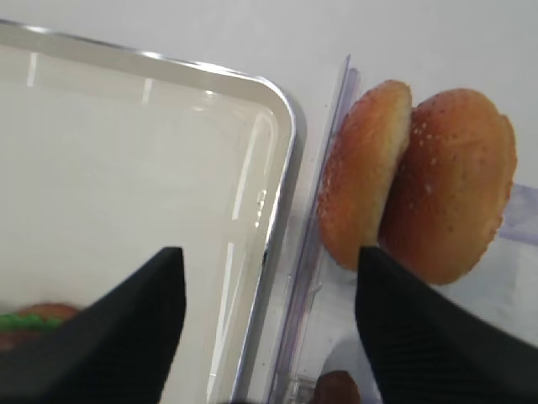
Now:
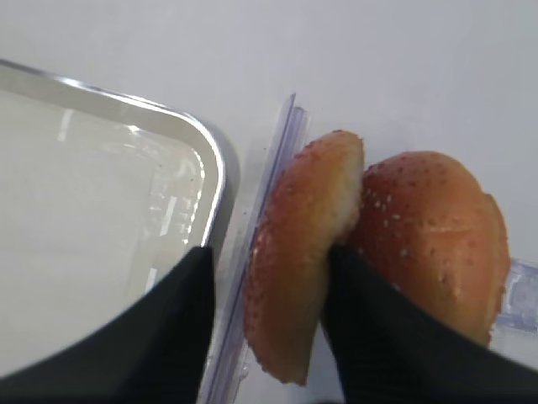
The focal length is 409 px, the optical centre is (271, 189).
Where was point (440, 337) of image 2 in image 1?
on the gripper
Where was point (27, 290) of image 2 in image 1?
[153, 222]
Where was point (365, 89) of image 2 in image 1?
[410, 48]
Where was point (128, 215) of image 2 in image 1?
[222, 164]
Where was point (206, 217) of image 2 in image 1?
[282, 162]
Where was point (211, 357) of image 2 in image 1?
[290, 275]
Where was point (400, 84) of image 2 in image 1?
[442, 41]
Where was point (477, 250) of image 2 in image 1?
[490, 153]
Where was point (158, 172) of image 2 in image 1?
[242, 130]
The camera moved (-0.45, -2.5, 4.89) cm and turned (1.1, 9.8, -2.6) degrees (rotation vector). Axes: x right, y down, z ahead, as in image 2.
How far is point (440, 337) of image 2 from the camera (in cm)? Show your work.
Same point in image 1: it moves with the camera, so can't triangulate
Depth ≈ 7.3 cm
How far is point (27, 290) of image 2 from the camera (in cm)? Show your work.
Same point in image 1: (153, 222)
Lens distortion: small
Corrected for the turn = (153, 222) rotated by (-1.1, -9.8, 2.6) degrees = (70, 225)
Parallax in y = 225 - 290 = -65 px
Pixels from centre = 225 - 189 = 36 px
Depth = (focal length * move down - pixels from centre * move ahead) / parallax = (409 * (-2.5) - 36 * 4.89) / (-65) = (-1022.5 - 176.04) / (-65) = -1198.54 / (-65) = 18.4 cm
